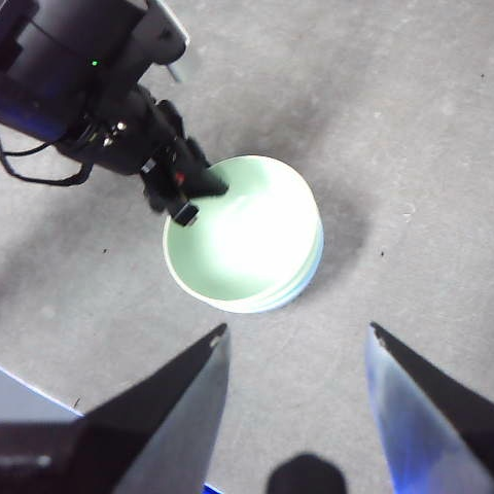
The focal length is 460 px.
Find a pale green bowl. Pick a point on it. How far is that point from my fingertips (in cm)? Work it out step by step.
Where the fingertips would meet: at (299, 335), depth ≈ 13.4 cm
Pale green bowl: at (248, 244), depth ≈ 44.3 cm
Ahead = object depth - fingertip depth = 44.3 - 13.4 = 30.9 cm
Right of the fingertips ≈ -4.9 cm
Down from the fingertips ≈ -2.7 cm
Distance = sqrt(ahead^2 + right^2 + down^2) = sqrt(30.9^2 + (-4.9)^2 + (-2.7)^2) = 31.4 cm
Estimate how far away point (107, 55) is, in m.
0.292
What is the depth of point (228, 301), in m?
0.372
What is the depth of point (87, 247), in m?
0.519
